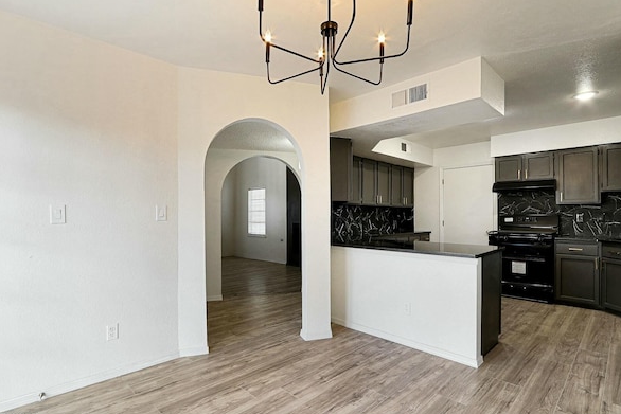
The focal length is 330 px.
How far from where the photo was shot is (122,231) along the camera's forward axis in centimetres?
262

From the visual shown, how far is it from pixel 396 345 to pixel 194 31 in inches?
127

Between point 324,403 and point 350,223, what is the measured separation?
128 inches

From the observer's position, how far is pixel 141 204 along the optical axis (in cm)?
272

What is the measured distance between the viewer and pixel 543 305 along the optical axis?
15.3ft

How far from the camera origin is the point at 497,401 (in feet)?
7.49

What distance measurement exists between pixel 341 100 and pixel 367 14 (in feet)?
5.32

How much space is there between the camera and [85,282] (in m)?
2.43

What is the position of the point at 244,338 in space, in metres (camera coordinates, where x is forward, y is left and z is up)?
(3.40, 0.69, -1.36)

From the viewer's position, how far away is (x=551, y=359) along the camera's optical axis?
2943 mm

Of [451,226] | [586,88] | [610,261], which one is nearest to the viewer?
[586,88]

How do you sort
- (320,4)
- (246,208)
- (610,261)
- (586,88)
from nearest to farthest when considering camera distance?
1. (320,4)
2. (586,88)
3. (610,261)
4. (246,208)

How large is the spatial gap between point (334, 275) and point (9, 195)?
3048 mm

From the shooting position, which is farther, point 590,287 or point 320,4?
point 590,287

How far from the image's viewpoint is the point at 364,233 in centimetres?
554

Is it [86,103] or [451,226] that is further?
[451,226]

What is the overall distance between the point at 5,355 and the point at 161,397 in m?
1.03

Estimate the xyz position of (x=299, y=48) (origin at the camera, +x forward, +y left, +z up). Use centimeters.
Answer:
(264, 9, 125)

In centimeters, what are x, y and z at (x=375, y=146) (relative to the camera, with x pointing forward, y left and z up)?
(480, -93, 86)

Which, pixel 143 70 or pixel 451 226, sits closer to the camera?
pixel 143 70

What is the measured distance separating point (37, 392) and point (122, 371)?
1.74 feet

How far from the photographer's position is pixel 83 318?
2.41m

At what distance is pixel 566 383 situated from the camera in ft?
8.29
